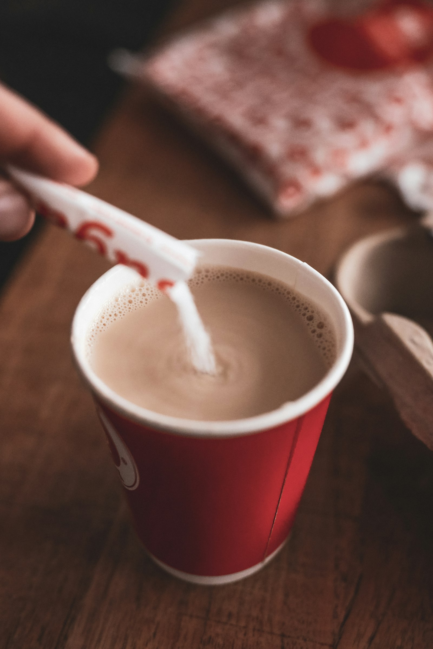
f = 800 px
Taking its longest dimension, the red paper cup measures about 10 centimeters.
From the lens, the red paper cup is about 21 centimeters away.
